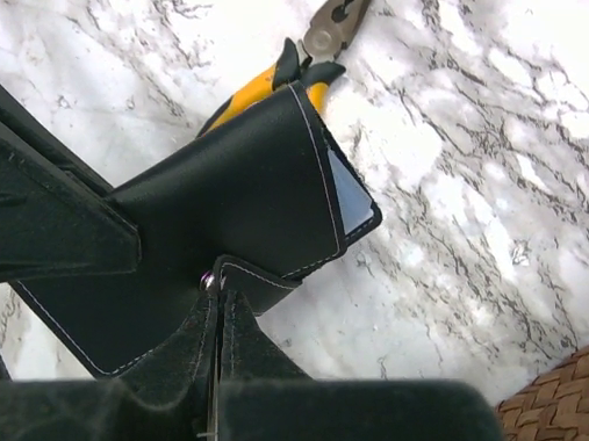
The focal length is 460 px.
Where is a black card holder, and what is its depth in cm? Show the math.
Position in the image: (261, 201)
Edge pixels: (56, 333), (343, 155)
Span in pixels = sqrt((343 - 56)^2 + (333 - 155)^2) = 338 px
Actual span ≈ 10.8 cm
Depth = focal length * actual span / span in pixels = 460 * 10.8 / 338 = 14.7 cm
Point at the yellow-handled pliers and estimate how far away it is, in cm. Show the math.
Position in the image: (306, 62)
Edge pixels: (285, 41), (329, 84)
Span in pixels = sqrt((329 - 285)^2 + (84 - 41)^2) = 62 px
Actual span ≈ 3.1 cm
Depth = focal length * actual span / span in pixels = 460 * 3.1 / 62 = 23.0 cm
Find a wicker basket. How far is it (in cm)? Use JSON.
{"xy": [559, 421], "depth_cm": 15.8}
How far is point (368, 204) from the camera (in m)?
0.145
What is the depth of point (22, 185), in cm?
11.4
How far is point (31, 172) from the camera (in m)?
0.114
